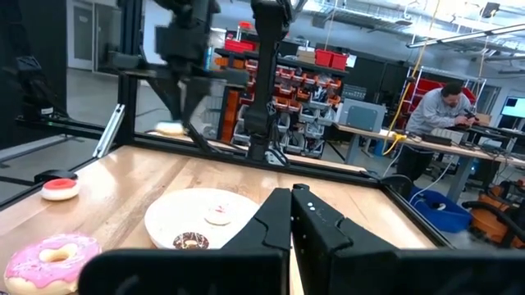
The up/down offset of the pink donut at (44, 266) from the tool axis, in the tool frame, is 149 mm down.
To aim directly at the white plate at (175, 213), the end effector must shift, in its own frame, down.
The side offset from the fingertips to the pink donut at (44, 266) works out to 233 mm left.
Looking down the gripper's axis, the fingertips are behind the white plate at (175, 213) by 273 mm.
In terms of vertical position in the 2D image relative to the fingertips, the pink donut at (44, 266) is further down.
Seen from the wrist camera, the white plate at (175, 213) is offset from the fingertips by 156 mm left.
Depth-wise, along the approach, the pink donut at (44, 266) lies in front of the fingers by 111 mm.
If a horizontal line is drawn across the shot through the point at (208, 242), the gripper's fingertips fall above it.
